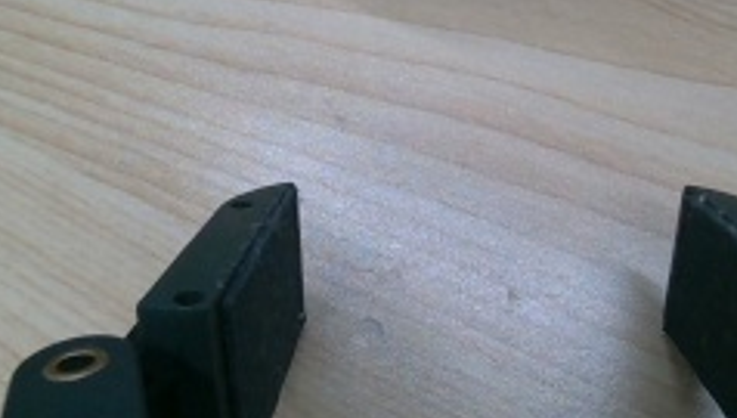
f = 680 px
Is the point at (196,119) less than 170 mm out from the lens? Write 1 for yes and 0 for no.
1
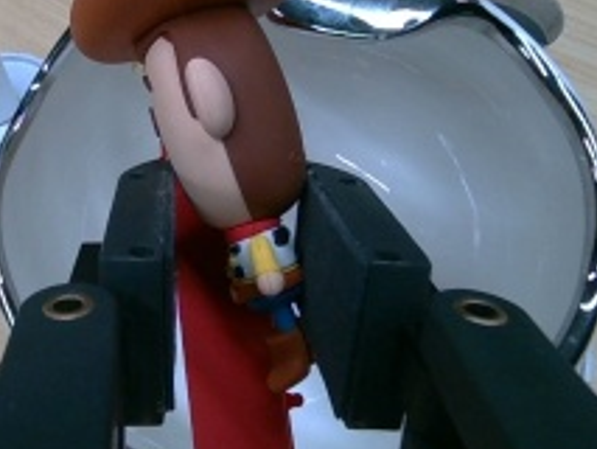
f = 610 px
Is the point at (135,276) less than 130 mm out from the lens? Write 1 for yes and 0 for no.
1
